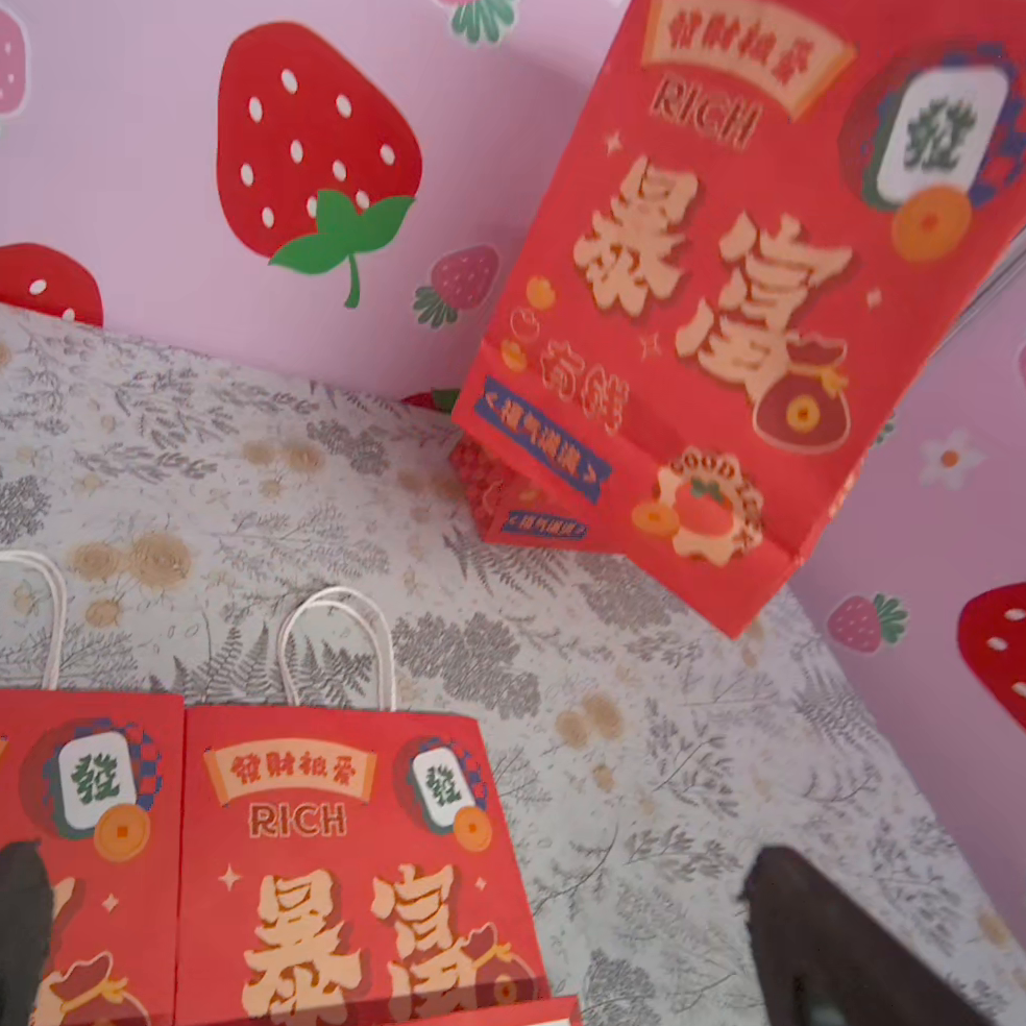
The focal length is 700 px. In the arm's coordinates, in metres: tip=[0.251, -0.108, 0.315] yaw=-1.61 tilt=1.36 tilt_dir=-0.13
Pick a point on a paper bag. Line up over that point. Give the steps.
Paper bag: at (742, 259)
Spot straight below the gripper: below the picture
Offset right in the picture ≈ 0.155 m
Offset up in the picture ≈ 0.271 m
Picture right, in the arm's axes = (cos(yaw), sin(yaw)) = (cos(-1.61), sin(-1.61)) = (-0.039, -0.999)
Picture up, in the arm's axes = (-sin(yaw), cos(yaw)) = (0.999, -0.039)
Move = offset right · picture right + offset up · picture up = 0.155 · (-0.039, -0.999) + 0.271 · (0.999, -0.039) = (0.265, -0.165) m
Target = tip + move = (0.251, -0.108) + (0.265, -0.165) = (0.516, -0.273) m
Length of the move = √(0.265² + (-0.165)²) = 0.312 m
Already lined up (within 0.02 m)? 0.312 ≥ 0.02, so no
